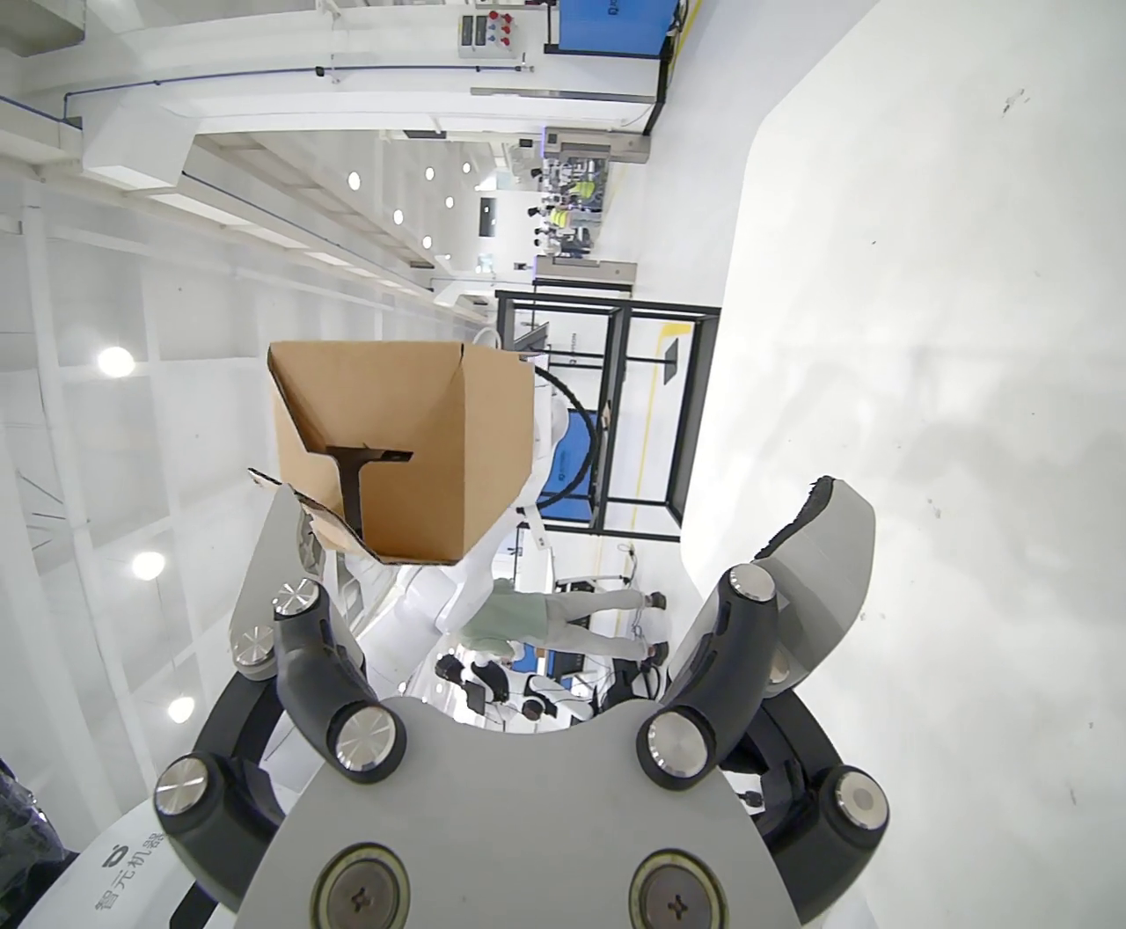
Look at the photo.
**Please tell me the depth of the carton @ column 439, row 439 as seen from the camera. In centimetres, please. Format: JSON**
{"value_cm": 15.9}

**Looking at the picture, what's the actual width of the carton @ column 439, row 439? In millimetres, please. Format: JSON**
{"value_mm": 114}

